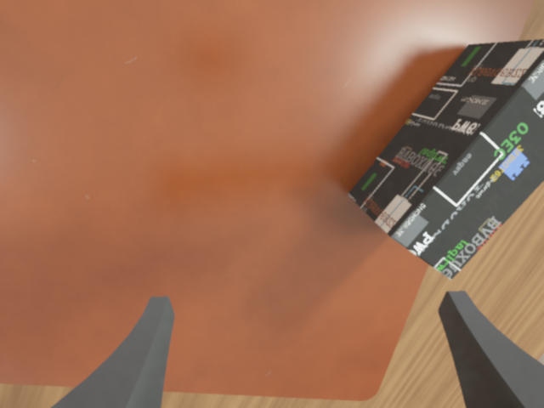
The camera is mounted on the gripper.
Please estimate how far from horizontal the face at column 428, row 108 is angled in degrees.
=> 90 degrees.
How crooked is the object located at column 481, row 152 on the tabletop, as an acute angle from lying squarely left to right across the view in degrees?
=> 53 degrees.
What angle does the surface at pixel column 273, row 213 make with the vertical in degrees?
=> 90 degrees.
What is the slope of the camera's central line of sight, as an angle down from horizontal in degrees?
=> 68 degrees.
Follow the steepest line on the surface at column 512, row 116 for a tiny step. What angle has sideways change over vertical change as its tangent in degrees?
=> 90 degrees.
